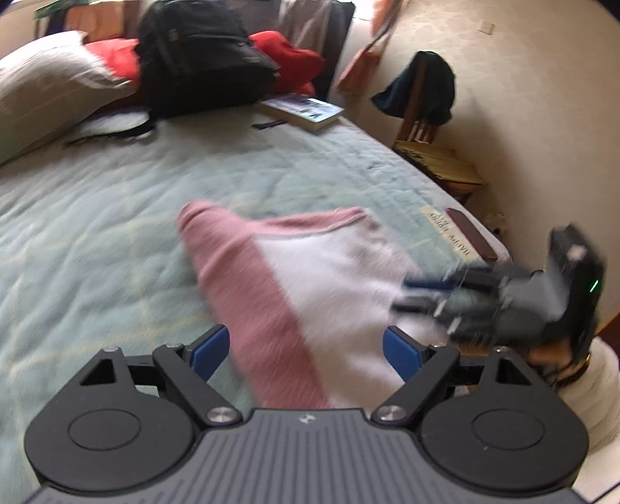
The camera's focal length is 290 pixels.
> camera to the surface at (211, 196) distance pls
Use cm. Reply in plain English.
The camera sees the surface at (211, 196) at a depth of 39.1cm.
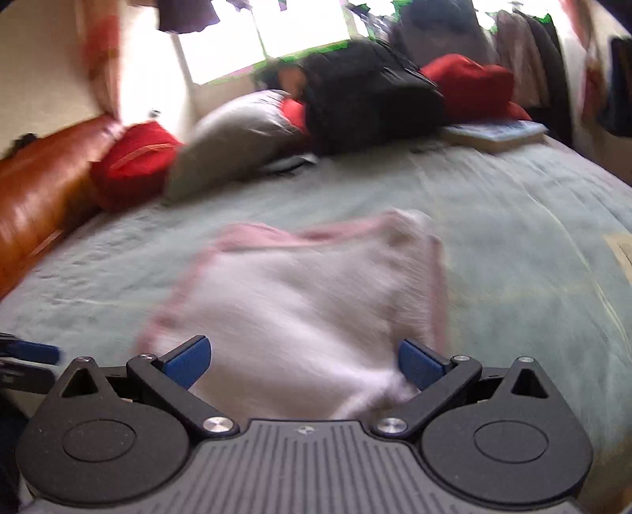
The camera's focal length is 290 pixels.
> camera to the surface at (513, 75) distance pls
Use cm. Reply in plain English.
The camera sees the surface at (513, 75) at a depth of 56.6cm.
